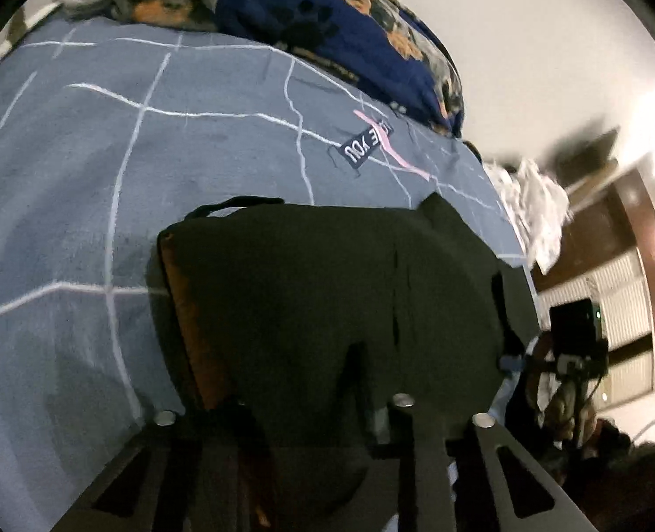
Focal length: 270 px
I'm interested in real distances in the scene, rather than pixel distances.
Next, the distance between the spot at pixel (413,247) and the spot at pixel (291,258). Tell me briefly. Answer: ~4.1 inches
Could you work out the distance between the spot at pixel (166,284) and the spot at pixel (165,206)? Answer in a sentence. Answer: I get 1.6 inches.
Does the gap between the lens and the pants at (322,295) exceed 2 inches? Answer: Yes
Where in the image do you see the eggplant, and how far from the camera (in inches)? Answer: I can't answer that: there isn't an eggplant in the photo.
